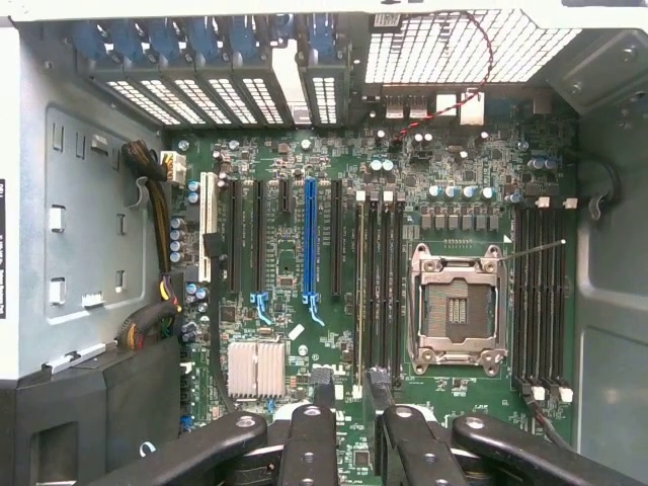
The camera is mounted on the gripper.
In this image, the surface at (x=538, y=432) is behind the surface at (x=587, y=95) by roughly 67 mm.
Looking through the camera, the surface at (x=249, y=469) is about 90 mm away.
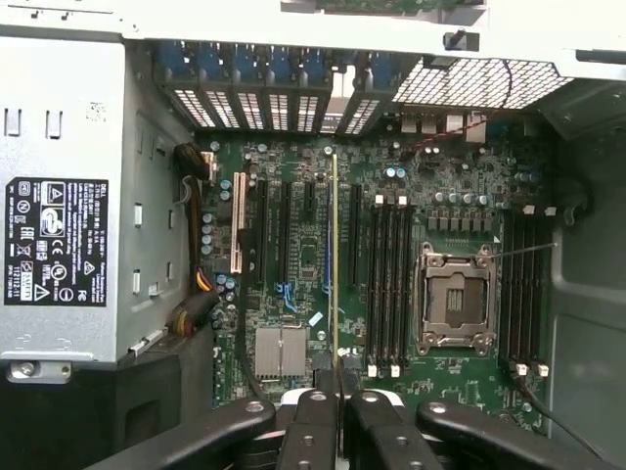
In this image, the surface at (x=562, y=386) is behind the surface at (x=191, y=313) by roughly 67 mm.
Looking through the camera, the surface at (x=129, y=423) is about 208 mm away.
